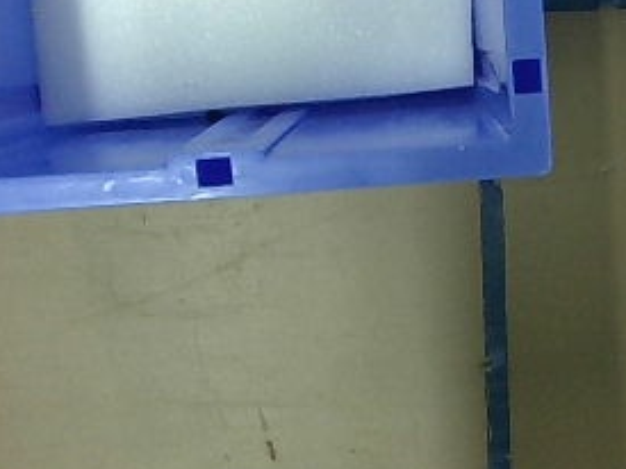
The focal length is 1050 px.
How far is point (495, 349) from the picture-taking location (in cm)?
46.9

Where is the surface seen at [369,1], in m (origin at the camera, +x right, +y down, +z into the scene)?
(0.022, -0.091, 0.408)

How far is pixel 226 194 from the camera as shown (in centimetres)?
32.2

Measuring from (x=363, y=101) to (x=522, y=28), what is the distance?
12.5 centimetres

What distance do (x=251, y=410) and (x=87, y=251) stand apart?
4.04 inches

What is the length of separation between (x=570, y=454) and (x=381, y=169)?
220mm

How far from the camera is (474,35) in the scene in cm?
40.8

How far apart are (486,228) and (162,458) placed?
0.596ft

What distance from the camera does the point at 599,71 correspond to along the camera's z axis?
0.44 metres

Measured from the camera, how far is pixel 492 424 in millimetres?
476

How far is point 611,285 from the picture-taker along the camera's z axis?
18.02 inches

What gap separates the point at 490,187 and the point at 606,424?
0.12m

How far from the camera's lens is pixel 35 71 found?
42.2cm

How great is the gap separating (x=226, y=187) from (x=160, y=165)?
0.97 inches

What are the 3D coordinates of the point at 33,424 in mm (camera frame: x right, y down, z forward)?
(-127, 86, 498)

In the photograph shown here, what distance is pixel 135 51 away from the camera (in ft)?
1.38

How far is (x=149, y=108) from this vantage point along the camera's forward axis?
422 millimetres

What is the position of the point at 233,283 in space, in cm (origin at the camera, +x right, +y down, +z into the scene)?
(-3.5, 2.2, 47.5)
